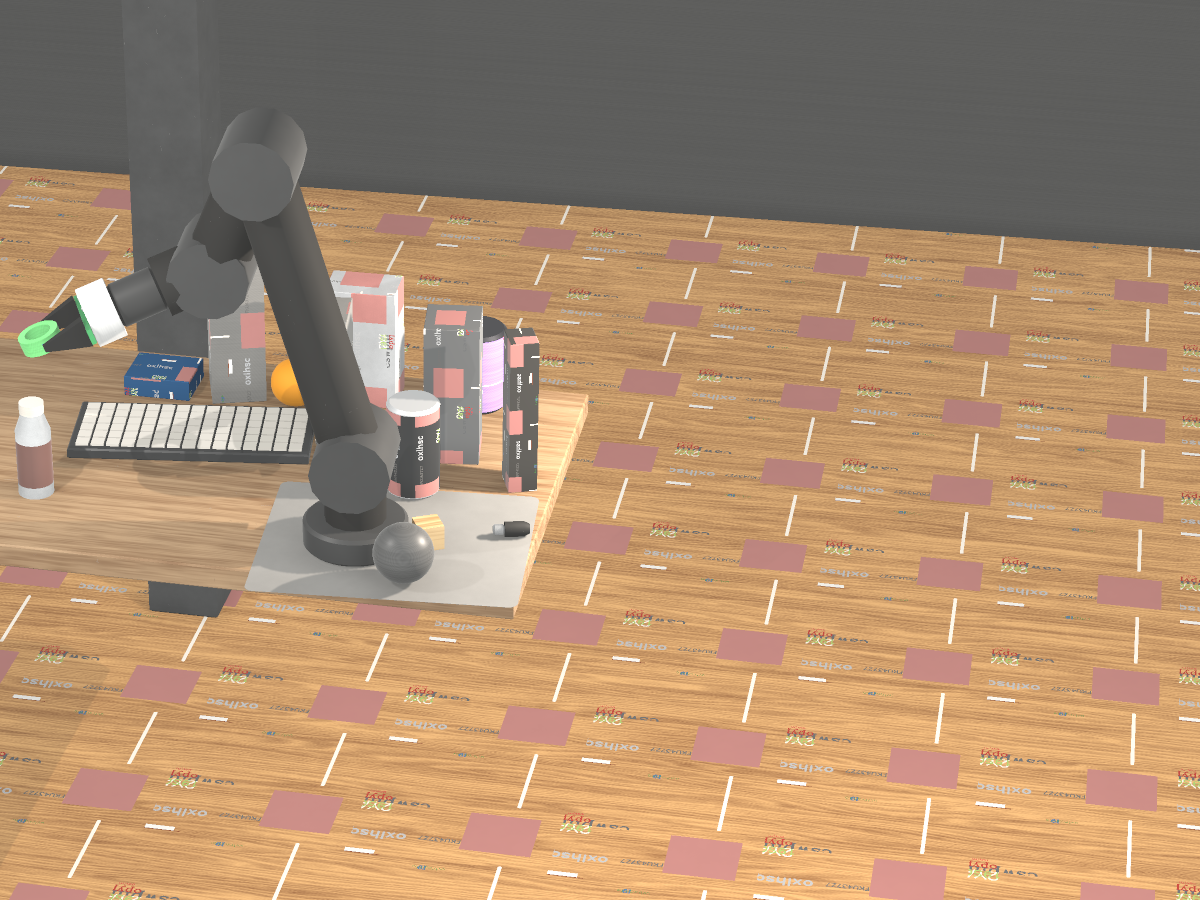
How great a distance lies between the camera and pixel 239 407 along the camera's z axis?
4187 mm

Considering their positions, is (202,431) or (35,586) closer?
(202,431)

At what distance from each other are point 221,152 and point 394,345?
601 mm

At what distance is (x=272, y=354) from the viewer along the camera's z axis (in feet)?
20.591

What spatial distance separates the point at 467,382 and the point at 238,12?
2.944 meters

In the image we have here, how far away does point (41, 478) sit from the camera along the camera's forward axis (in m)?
3.986

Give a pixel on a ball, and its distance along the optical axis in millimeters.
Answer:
(403, 552), 3796 millimeters

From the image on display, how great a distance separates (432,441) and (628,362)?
2.317m

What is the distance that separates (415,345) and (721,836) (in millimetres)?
1713

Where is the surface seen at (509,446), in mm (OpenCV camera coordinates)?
(-111, -4, 4010)

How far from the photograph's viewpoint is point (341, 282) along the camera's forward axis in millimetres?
4188

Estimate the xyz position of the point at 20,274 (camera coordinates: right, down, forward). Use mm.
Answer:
(-1159, -351, 6563)

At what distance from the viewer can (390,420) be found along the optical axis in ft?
12.772

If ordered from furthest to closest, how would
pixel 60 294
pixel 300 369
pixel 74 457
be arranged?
pixel 60 294 → pixel 74 457 → pixel 300 369

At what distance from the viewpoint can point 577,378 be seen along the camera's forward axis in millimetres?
6219

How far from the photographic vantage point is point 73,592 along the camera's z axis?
5475mm

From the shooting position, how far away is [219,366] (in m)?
4.207

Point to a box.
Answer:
[163, 376]

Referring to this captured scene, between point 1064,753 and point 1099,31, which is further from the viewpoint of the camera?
point 1099,31
